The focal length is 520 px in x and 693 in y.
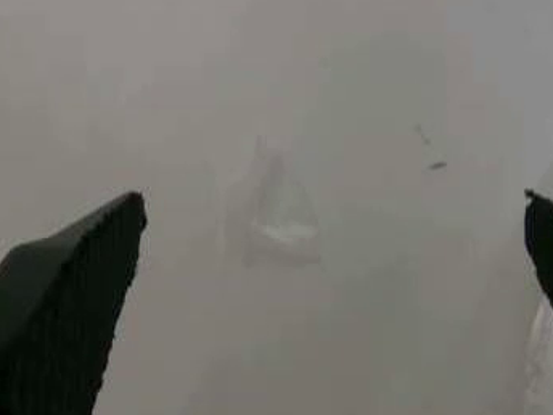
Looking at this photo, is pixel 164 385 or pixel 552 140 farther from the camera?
pixel 164 385

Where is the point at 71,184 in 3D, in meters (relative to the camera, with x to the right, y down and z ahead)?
(-0.156, -0.013, 0.402)

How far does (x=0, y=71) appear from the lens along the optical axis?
0.395m

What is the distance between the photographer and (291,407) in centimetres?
40.8

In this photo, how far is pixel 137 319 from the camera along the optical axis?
0.412 m

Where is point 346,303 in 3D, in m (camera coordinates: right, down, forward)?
(0.053, 0.054, 0.391)

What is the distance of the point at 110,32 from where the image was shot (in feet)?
1.254

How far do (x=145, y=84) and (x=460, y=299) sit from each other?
261 mm

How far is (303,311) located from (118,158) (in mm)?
164

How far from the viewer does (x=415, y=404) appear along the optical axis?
1.298 feet

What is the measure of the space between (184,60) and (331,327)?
0.605ft

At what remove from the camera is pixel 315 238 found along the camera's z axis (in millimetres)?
387

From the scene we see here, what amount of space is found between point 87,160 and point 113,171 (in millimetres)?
21

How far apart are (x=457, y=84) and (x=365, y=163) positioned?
7.5cm

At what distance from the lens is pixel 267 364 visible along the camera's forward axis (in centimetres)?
40.5

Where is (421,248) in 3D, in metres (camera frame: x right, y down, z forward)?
(0.107, 0.023, 0.379)

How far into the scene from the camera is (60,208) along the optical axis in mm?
406

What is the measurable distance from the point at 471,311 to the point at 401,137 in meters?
0.111

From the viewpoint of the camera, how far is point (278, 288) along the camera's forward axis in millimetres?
396

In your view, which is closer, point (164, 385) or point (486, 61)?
point (486, 61)
